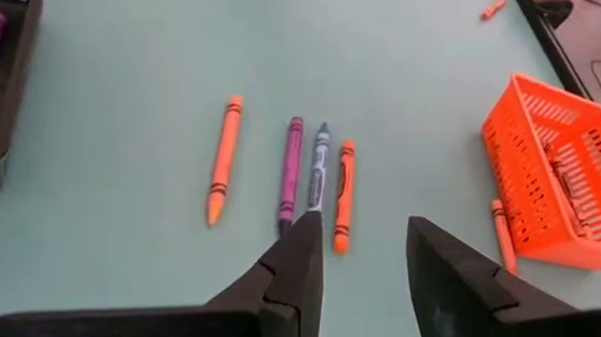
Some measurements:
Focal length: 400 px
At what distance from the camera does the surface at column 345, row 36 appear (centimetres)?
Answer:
Close to 35.8 centimetres.
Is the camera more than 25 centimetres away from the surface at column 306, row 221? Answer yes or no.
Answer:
No.
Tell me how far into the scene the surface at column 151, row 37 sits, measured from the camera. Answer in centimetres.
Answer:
28.2 centimetres or so.
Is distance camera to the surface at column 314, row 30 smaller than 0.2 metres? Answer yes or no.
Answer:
No.
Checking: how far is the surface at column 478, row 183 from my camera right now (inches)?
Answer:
About 12.5 inches.
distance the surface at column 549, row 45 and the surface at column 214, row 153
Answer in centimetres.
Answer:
~46.0 centimetres
